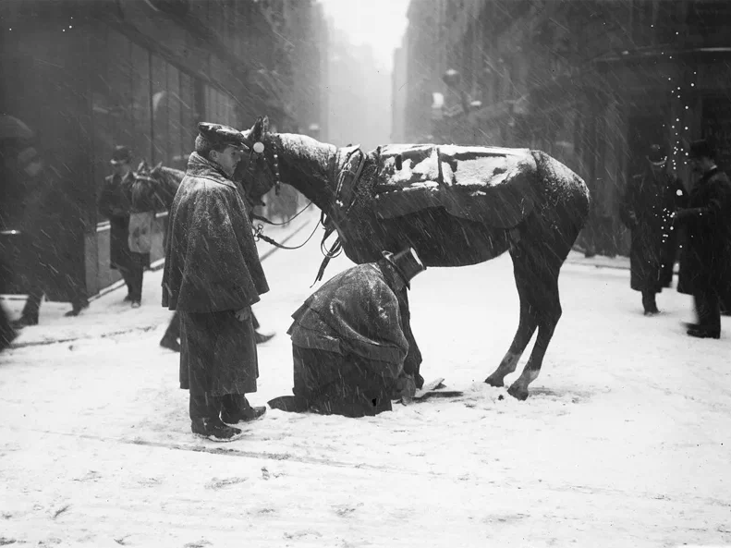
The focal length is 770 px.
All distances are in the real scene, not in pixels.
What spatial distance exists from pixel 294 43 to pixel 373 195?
230cm

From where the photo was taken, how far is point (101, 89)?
8.82 m

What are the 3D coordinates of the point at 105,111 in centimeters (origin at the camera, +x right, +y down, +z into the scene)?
(-302, -189, 893)

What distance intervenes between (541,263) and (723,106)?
149 centimetres

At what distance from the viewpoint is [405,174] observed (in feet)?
17.1

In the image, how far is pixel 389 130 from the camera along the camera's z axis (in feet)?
20.7

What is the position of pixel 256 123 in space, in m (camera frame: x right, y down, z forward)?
(-0.67, -0.93, 4.77)

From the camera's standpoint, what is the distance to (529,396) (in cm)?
519

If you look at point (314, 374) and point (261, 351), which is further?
point (261, 351)

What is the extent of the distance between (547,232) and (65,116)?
18.7 feet

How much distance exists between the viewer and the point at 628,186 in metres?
7.88

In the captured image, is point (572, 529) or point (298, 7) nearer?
point (572, 529)

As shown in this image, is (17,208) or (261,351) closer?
(261,351)

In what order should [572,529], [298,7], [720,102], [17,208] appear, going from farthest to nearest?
[17,208] > [298,7] > [720,102] > [572,529]

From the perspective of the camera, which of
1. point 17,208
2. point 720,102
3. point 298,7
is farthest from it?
point 17,208

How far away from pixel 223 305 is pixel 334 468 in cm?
114

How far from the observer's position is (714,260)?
6.48 metres

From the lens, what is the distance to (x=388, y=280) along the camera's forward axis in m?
5.15

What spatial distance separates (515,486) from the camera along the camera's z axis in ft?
12.1

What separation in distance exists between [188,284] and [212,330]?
0.34 m

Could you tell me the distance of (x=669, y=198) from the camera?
6.89 m

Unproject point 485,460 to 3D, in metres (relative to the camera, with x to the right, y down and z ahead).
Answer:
(0.63, 0.98, 4.07)

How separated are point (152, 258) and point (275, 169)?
14.7ft
